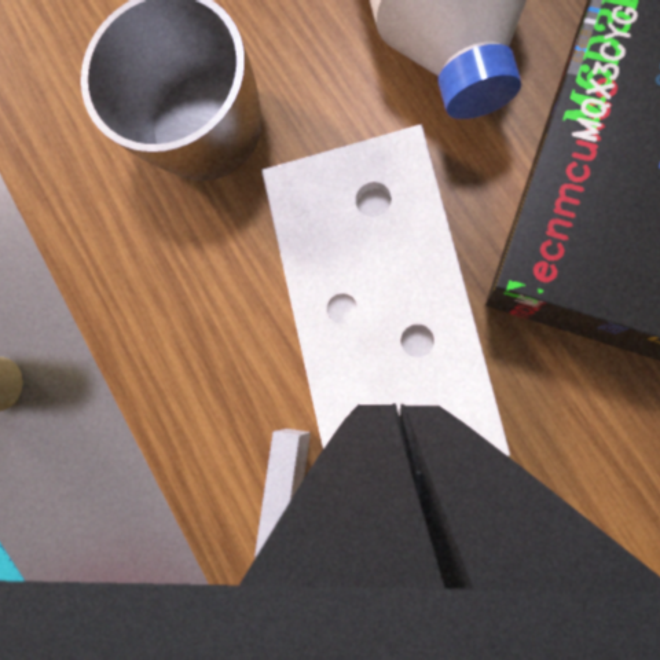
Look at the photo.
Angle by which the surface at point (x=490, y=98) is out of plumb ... 0°
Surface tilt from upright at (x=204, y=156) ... 6°
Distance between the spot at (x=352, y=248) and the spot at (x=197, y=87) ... 0.12 m
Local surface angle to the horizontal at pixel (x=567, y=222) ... 0°
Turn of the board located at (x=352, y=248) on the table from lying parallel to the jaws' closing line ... 76°
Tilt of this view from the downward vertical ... 12°
